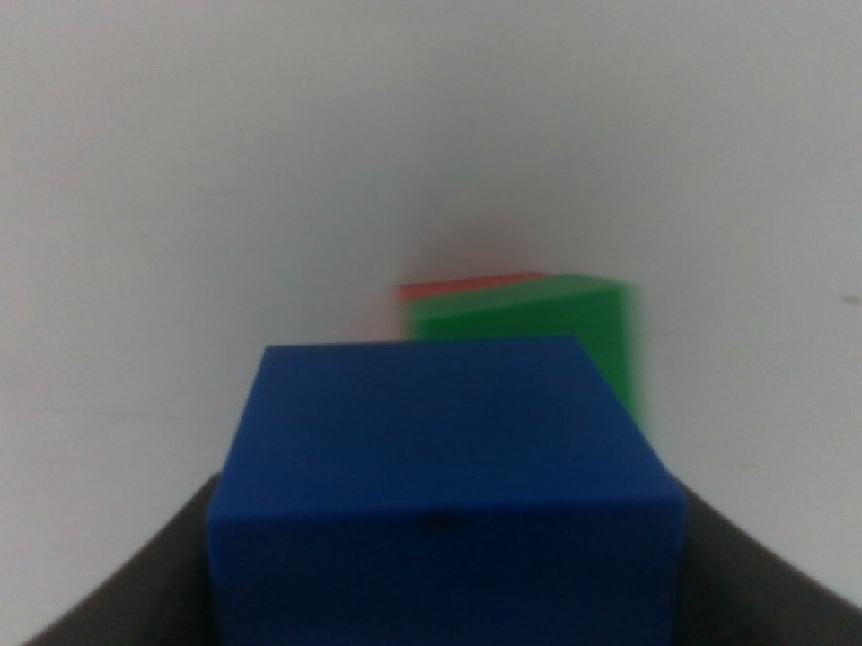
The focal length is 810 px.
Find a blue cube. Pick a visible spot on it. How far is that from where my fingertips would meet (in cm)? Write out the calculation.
Where the fingertips would meet: pixel (444, 535), depth: about 11.9 cm
Blue cube: pixel (448, 510), depth: about 11.3 cm
Forward = object depth - fingertip depth = 11.3 - 11.9 = -0.6 cm
Right of the fingertips: about 0.0 cm
Down from the fingertips: about -0.5 cm
Total distance = sqrt(forward^2 + right^2 + down^2) = sqrt((-0.6)^2 + 0.0^2 + (-0.5)^2) = 0.8 cm
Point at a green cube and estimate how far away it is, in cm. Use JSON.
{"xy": [568, 304], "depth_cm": 19.3}
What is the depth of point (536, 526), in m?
0.116
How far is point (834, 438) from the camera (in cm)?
30.4
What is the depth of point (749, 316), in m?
0.297
